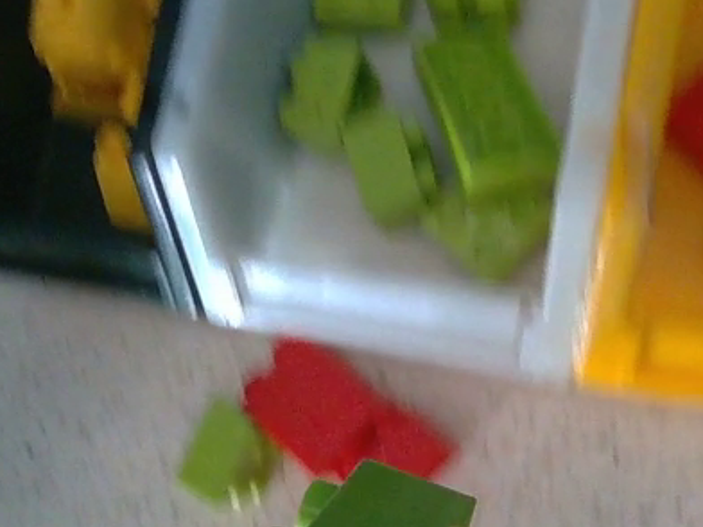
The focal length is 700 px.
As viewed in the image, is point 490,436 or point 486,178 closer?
point 486,178

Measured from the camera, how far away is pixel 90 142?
302 mm

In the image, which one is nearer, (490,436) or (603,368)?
(603,368)

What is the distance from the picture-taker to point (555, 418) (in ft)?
0.75

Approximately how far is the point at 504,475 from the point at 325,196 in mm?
119

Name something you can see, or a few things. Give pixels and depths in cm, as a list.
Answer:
- white bin [377,314]: 21.4 cm

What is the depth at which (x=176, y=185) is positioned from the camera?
0.667 ft

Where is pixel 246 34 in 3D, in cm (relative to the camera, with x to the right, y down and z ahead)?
(-3.2, -7.0, 22.1)

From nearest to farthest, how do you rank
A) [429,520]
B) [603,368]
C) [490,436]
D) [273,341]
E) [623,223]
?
[429,520] → [623,223] → [603,368] → [490,436] → [273,341]

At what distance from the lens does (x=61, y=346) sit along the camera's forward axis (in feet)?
0.96

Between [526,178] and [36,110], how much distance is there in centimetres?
20.9

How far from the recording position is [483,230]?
0.739 ft

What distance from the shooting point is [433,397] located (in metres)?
0.24

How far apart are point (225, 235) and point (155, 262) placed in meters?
0.03

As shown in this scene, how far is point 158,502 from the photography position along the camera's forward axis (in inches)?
10.46

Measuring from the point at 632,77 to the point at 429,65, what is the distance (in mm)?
86

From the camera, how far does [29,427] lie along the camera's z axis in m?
0.29

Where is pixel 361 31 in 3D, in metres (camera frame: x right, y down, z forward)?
(0.004, -0.085, 0.265)
